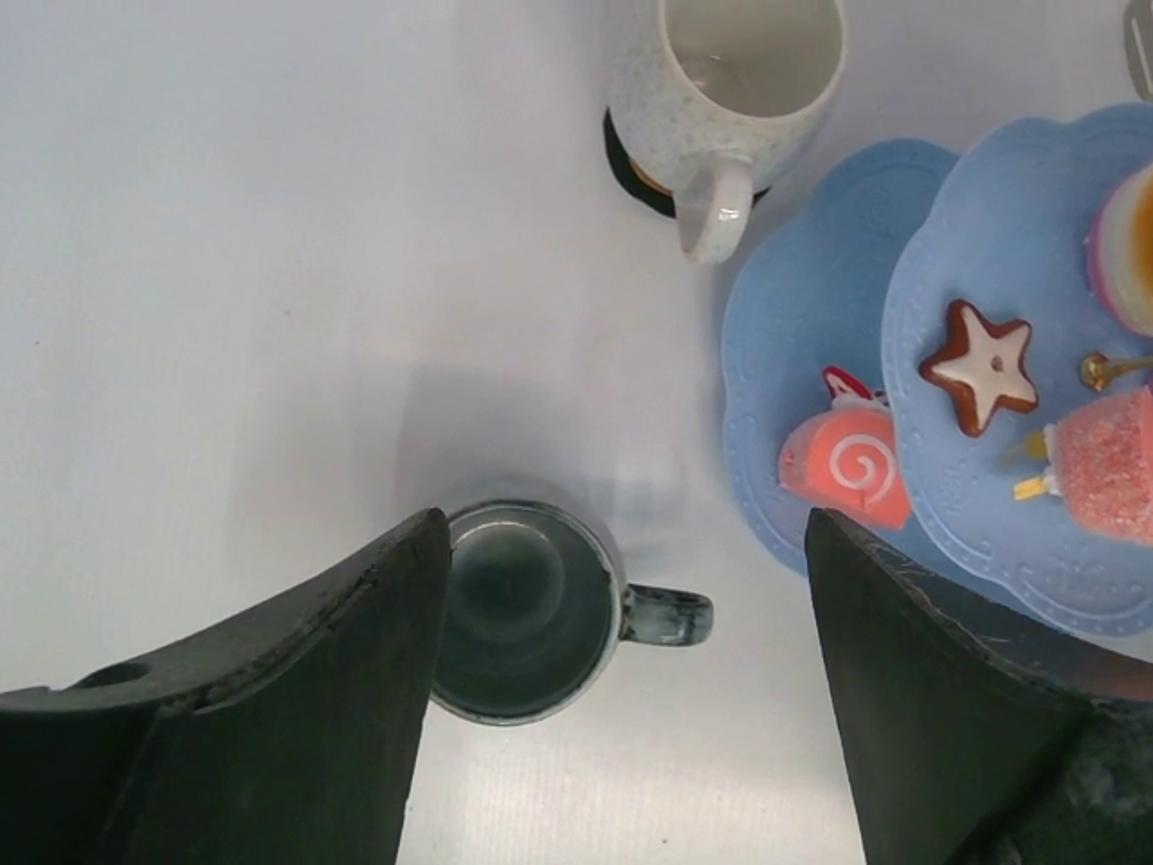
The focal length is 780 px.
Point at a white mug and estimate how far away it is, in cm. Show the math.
Location: (725, 63)
Opposite edges: (615, 131), (817, 131)
Size in the image = 817 − 615 = 202 px
True size ≈ 8.6 cm
Distance from the camera = focal length × true size / size in the image = 780 × 8.6 / 202 = 33.2 cm
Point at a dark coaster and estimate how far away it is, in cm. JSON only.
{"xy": [629, 184], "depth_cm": 37.4}
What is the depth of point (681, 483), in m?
0.38
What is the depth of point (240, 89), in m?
0.34
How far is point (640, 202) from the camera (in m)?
0.38
